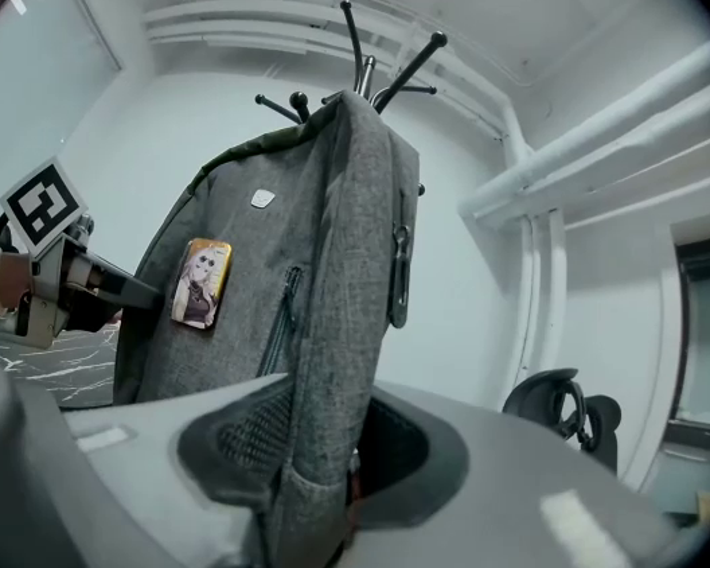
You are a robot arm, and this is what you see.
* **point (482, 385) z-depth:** 1.23 metres.
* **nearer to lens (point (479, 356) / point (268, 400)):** Point (268, 400).
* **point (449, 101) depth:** 1.09 metres.
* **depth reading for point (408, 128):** 1.25 metres.
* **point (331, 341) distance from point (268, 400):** 0.04 metres.
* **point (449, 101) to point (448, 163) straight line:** 0.46 metres.
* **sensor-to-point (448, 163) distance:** 1.32 metres.
